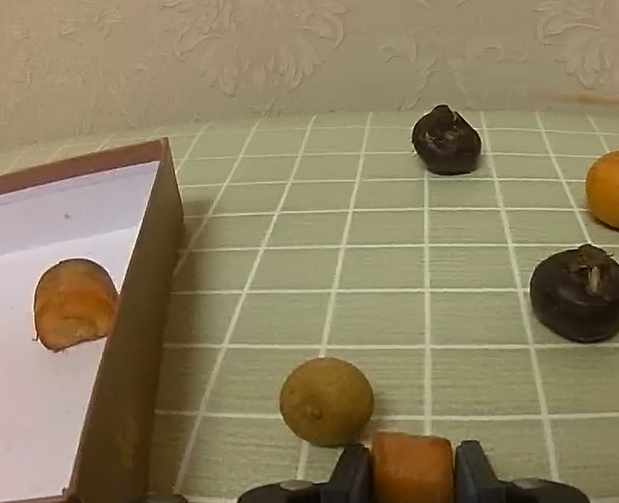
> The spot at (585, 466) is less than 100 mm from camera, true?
No.
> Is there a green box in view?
No.
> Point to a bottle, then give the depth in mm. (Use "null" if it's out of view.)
null
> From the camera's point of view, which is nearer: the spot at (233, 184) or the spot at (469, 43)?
spot at (233, 184)
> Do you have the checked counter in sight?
Yes.
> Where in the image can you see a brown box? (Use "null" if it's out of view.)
(137, 335)
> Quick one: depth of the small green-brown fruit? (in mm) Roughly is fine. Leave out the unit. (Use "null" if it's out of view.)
168
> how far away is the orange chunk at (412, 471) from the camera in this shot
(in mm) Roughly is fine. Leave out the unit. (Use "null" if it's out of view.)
140
